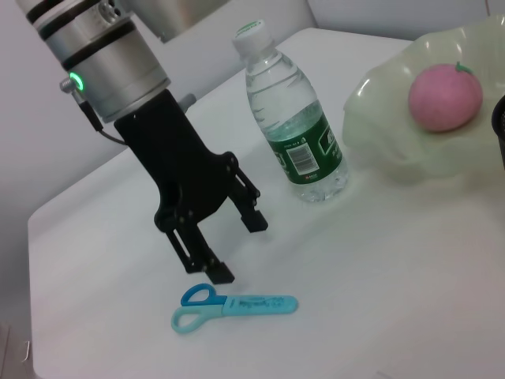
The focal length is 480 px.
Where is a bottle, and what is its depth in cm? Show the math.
Location: (288, 114)
Opposite edges: (245, 26), (330, 197)
Size in the image = √((330 − 245)² + (197 − 26)²) = 191 px
Actual size ≈ 17.9 cm
Depth = focal length × actual size ÷ size in the image = 480 × 17.9 ÷ 191 = 45.0 cm
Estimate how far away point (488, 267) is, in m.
0.334
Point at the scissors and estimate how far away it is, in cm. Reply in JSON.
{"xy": [216, 307], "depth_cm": 41.6}
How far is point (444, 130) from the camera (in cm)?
45.5
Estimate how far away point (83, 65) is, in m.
0.315
